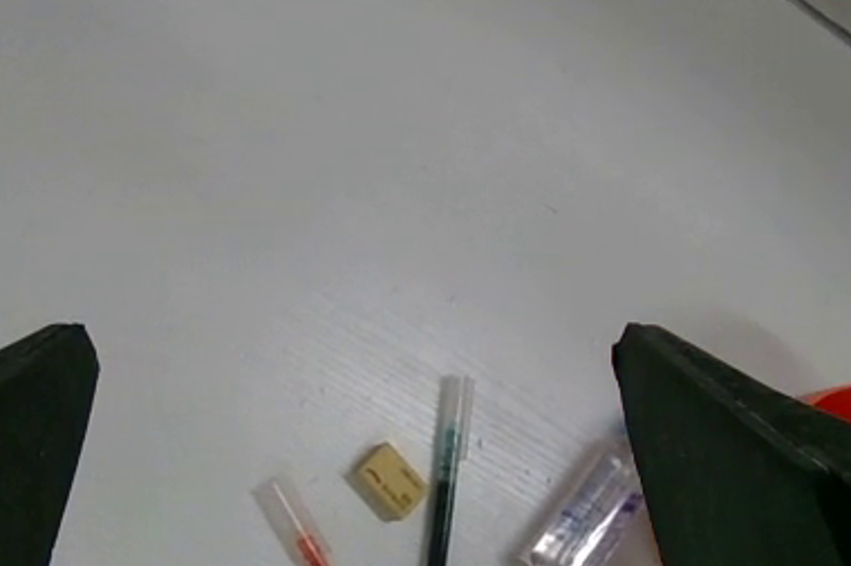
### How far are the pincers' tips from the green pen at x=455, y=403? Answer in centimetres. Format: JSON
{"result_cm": 31.9}

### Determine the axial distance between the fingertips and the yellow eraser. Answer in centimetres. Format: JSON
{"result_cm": 9.8}

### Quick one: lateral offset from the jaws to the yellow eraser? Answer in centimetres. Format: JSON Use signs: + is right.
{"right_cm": 0.5}

